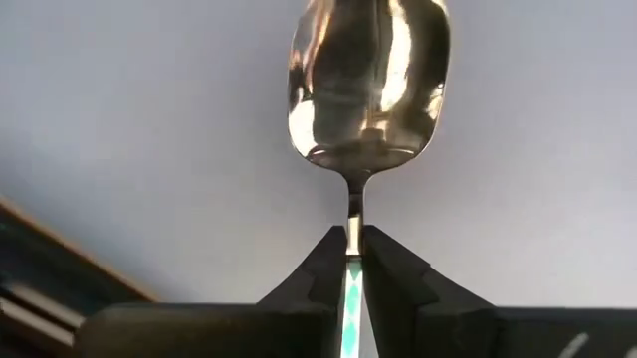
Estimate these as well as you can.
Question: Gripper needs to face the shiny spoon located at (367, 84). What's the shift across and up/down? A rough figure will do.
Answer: 0 cm right, then 5 cm up.

